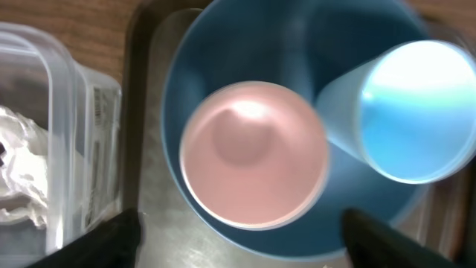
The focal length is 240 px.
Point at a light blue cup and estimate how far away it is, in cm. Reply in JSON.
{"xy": [397, 106], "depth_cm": 17.1}
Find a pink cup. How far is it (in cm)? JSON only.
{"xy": [236, 170], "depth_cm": 13.5}
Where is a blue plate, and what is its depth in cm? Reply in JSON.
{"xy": [288, 43], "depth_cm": 20.3}
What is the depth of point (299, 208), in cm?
13.0
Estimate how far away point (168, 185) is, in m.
0.208
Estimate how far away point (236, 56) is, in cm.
19.2
